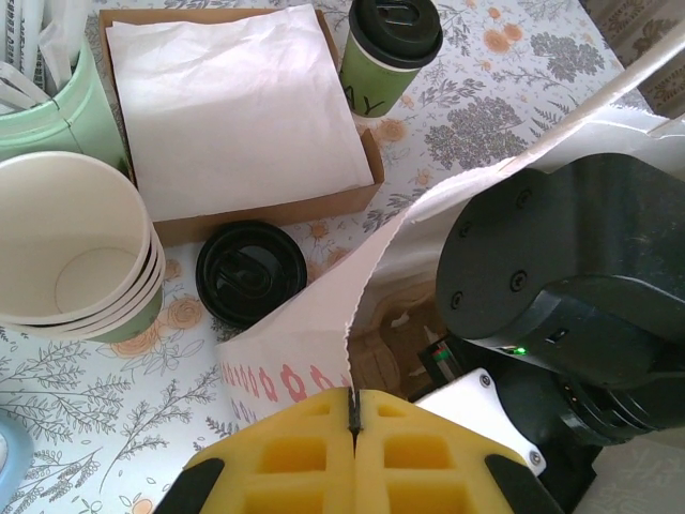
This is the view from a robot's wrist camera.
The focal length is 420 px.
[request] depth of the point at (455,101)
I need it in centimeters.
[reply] Looks like 52 centimeters.
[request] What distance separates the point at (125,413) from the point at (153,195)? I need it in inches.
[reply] ~7 inches
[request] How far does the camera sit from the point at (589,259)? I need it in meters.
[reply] Somewhere near 0.09 meters.
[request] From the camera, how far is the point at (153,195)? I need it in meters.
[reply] The depth is 0.33 meters.
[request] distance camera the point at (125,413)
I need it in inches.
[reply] Somewhere near 12 inches.
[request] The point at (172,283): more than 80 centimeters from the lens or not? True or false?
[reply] False
